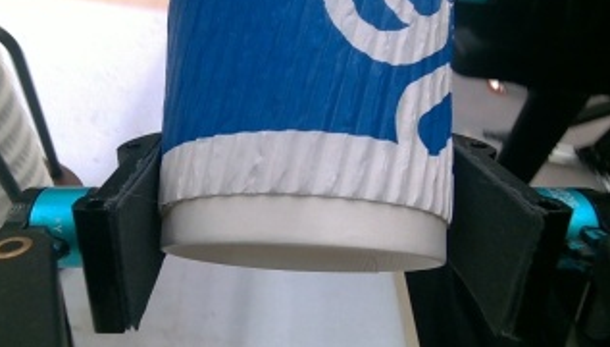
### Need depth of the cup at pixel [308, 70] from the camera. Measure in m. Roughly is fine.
0.07 m

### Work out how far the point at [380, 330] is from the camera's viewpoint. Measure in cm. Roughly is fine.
27 cm

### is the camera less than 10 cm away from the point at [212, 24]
yes

